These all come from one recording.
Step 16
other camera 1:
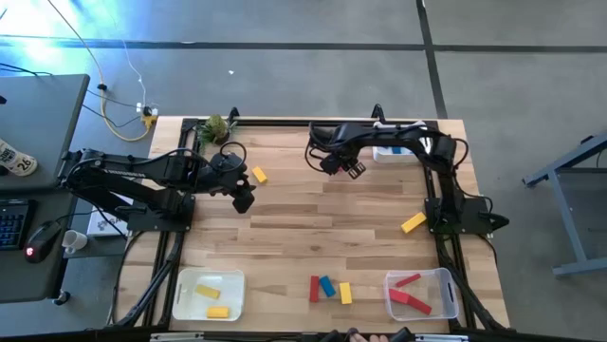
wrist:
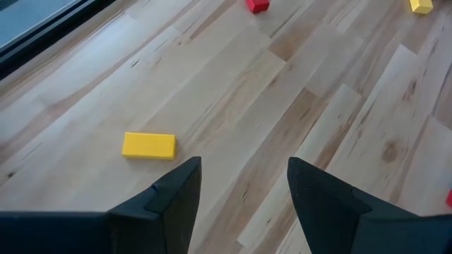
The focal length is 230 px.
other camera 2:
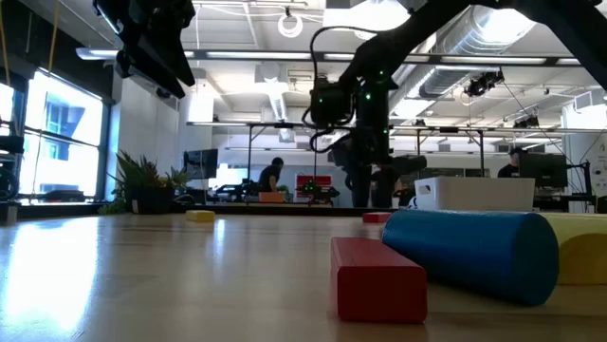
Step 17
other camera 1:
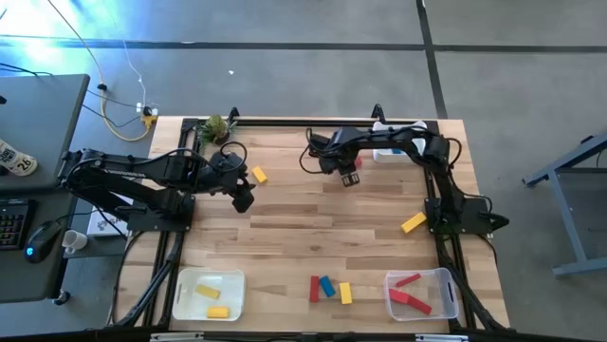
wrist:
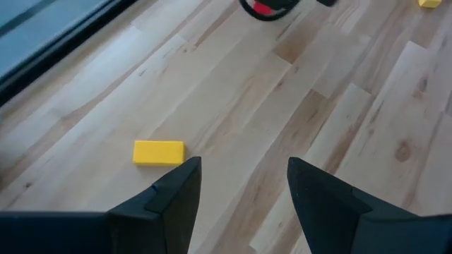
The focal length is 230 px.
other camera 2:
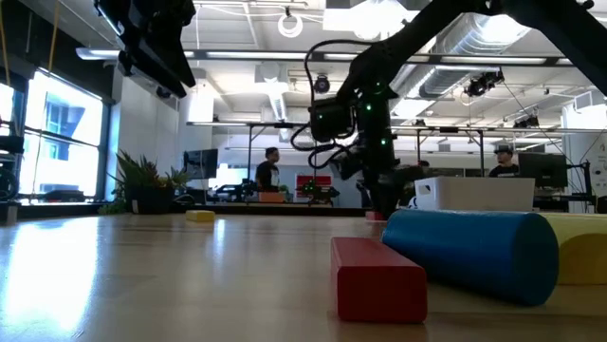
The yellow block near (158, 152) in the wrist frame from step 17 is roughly 3.2cm across.
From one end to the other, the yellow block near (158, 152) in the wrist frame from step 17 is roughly 6.5cm.
